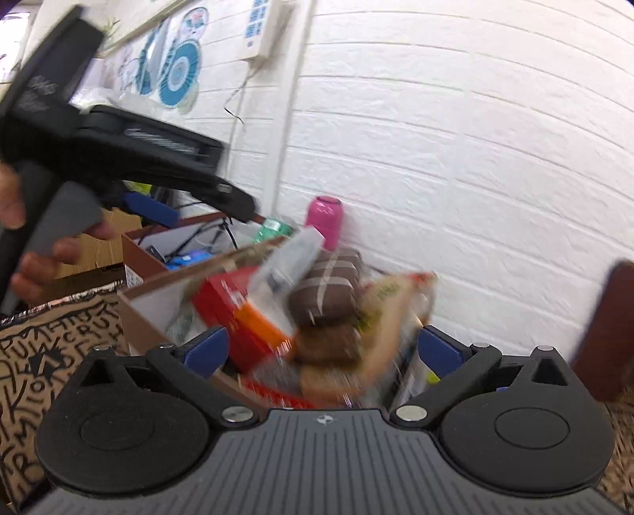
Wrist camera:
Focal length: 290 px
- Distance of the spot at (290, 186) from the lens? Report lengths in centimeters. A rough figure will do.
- about 54 centimeters
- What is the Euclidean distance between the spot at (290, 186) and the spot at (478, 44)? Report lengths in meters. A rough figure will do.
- about 0.42 meters
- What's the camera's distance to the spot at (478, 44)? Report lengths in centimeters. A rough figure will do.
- about 31 centimeters
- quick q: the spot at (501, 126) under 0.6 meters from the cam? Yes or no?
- yes
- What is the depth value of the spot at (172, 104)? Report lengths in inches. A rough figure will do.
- about 27 inches
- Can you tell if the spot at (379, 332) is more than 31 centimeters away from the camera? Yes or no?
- no
